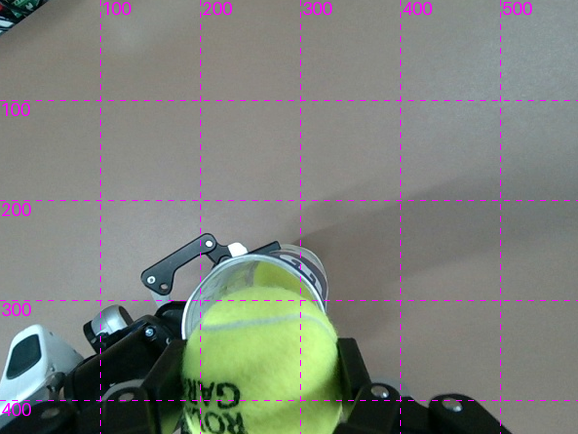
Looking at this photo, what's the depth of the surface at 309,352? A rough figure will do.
5 inches
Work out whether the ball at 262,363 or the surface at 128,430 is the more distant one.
The ball at 262,363
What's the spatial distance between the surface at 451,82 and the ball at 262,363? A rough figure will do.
13 inches
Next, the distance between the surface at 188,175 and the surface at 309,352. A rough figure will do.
13 inches
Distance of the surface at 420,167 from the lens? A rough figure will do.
15 inches
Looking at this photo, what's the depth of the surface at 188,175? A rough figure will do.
17 inches
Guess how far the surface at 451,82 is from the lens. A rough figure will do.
14 inches
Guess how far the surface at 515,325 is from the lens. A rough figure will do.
14 inches
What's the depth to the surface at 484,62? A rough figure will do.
14 inches
